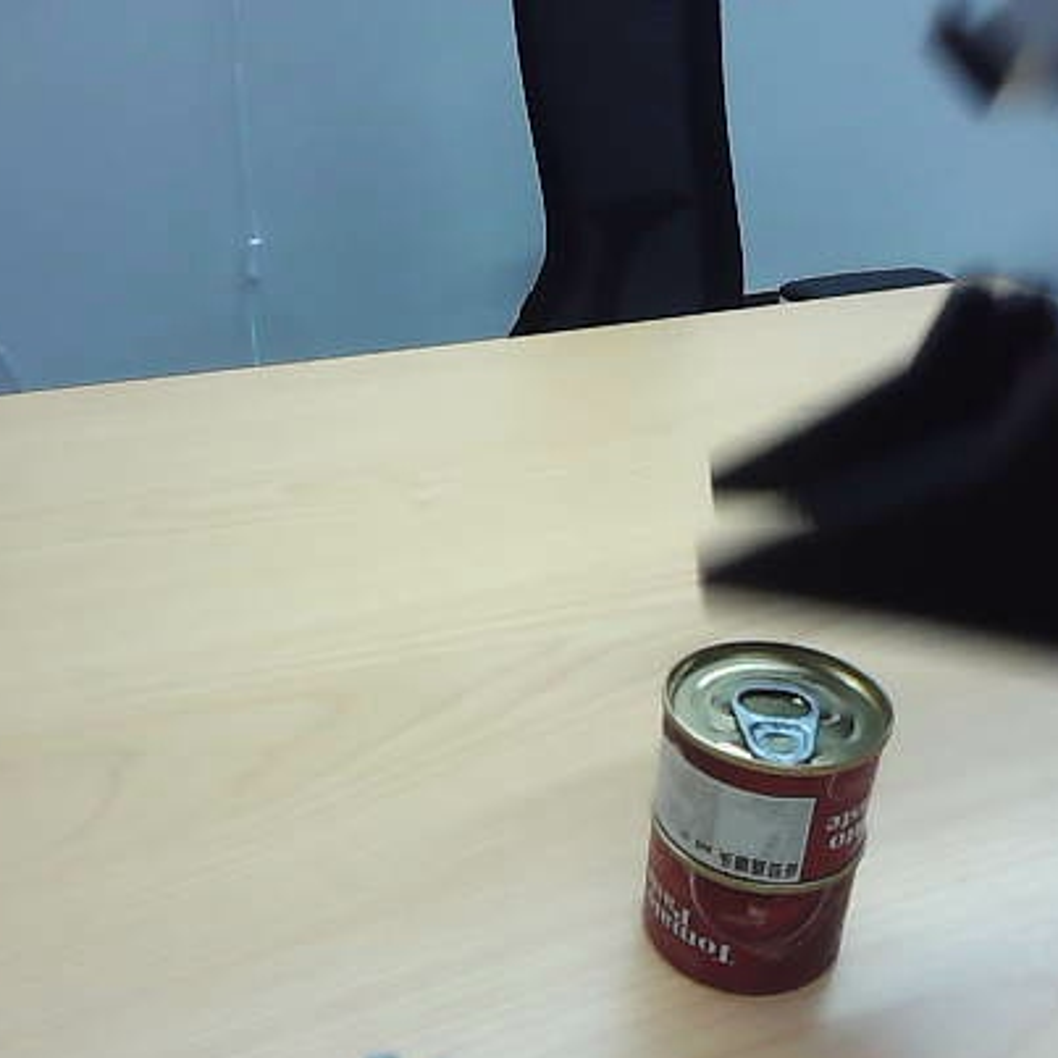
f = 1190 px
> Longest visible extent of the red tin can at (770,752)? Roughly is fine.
roughly 0.09 m
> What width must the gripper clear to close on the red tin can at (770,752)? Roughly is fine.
roughly 0.05 m
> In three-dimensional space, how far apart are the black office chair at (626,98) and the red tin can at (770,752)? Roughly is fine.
roughly 1.46 m
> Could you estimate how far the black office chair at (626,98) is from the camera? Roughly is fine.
roughly 1.55 m
